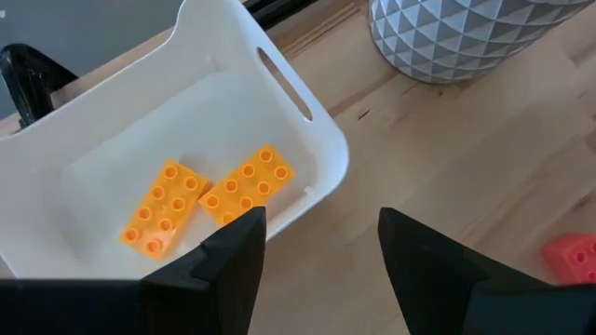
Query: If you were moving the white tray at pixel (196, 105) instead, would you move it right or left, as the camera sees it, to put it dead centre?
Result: Right
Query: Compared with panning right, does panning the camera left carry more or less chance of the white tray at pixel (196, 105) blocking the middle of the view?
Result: More
